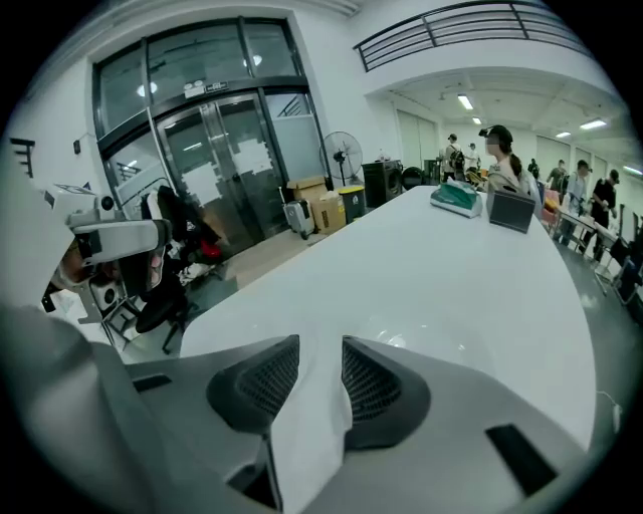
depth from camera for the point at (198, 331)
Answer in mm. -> 222 millimetres
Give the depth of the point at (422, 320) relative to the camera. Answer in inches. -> 6.5 inches
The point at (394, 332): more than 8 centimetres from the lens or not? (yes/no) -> Yes
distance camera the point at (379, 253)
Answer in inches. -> 12.0 inches
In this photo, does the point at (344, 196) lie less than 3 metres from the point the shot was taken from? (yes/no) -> Yes
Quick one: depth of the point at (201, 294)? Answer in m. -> 1.643 metres
